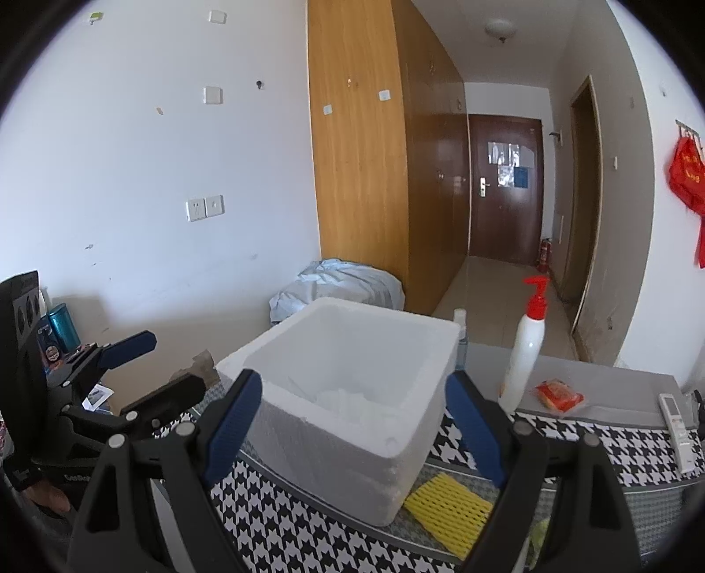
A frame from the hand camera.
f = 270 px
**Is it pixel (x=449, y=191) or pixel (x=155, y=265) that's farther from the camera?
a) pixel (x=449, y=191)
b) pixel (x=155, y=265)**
a)

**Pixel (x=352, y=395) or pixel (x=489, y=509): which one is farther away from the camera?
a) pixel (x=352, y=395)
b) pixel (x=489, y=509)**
a)

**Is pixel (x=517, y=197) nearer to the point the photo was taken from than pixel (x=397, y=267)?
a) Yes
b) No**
b)

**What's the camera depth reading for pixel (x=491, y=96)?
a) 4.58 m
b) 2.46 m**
b)

